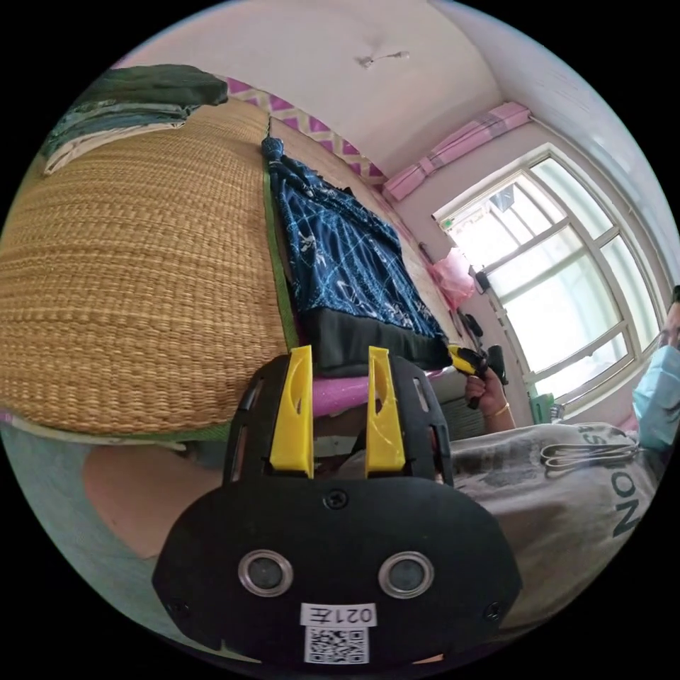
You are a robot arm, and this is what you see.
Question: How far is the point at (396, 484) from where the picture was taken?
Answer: The camera is 4.9 cm from the point at (396, 484).

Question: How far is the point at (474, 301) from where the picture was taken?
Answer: The camera is 137.6 cm from the point at (474, 301).

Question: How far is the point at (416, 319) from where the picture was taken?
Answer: The camera is 48.3 cm from the point at (416, 319).

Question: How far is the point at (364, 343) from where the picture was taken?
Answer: The camera is 29.3 cm from the point at (364, 343).

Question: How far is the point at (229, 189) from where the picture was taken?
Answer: The camera is 22.4 cm from the point at (229, 189).

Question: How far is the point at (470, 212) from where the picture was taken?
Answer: The camera is 145.3 cm from the point at (470, 212).

